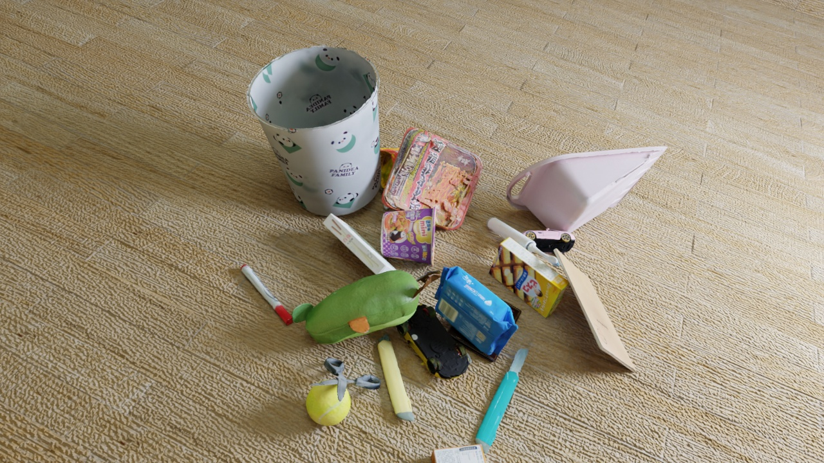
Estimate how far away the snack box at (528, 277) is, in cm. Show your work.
Opposite edges: (497, 250), (561, 299)
Real size across the view ≈ 14.7 cm
Apparent size = √((561 − 497)² + (299 − 250)²) = 81 px
Focal length ≈ 590 px
Distance from the camera = focal length × real size / apparent size = 590 × 14.7 / 81 = 107.1 cm
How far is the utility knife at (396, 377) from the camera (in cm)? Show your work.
Opposite edges: (381, 338), (406, 421)
Real size across the view ≈ 13.9 cm
Apparent size = √((406 − 381)² + (421 − 338)²) = 87 px
Distance from the camera = focal length × real size / apparent size = 590 × 13.9 / 87 = 94.3 cm
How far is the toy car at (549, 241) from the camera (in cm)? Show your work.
Opposite edges: (523, 234), (575, 239)
Real size across the view ≈ 10.4 cm
Apparent size = √((575 − 523)² + (239 − 234)²) = 52 px
Distance from the camera = focal length × real size / apparent size = 590 × 10.4 / 52 = 118.0 cm
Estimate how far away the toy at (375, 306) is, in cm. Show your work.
Opposite edges: (292, 318), (440, 276)
Real size across the view ≈ 24.8 cm
Apparent size = √((440 − 292)² + (318 − 276)²) = 154 px
Distance from the camera = focal length × real size / apparent size = 590 × 24.8 / 154 = 95.0 cm
